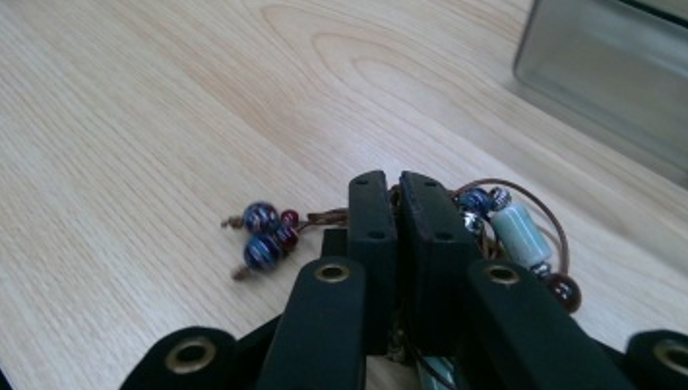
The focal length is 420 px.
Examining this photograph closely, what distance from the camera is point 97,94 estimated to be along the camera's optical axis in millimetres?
157

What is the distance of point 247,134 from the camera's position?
0.464 feet

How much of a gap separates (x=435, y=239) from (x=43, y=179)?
13.1cm

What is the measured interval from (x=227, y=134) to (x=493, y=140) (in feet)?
0.29

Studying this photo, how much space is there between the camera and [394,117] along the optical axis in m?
0.14

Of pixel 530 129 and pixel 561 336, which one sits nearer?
pixel 561 336

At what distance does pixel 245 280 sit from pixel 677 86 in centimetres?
12.1

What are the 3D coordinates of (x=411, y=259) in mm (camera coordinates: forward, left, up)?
(80, -13, -12)

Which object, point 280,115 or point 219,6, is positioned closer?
point 280,115

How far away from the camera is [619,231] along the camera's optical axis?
11.4 centimetres

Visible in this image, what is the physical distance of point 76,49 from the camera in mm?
172

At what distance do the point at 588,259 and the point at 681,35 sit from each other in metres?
0.06

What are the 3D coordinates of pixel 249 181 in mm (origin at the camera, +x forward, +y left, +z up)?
(132, 29, 4)

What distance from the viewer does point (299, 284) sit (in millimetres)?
68

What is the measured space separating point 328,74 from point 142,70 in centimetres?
7.2

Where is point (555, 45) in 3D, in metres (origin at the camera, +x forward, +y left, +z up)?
(0.115, -0.059, 0.042)

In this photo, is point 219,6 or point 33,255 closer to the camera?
point 33,255

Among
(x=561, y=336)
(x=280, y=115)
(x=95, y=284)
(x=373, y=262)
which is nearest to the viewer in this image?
(x=561, y=336)

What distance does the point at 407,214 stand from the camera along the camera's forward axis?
8.7 centimetres

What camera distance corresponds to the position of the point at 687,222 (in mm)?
115

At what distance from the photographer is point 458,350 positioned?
74 mm

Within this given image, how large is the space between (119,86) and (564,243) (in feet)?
0.53

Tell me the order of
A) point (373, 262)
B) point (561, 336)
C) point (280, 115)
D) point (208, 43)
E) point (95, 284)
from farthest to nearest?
point (208, 43), point (280, 115), point (95, 284), point (373, 262), point (561, 336)
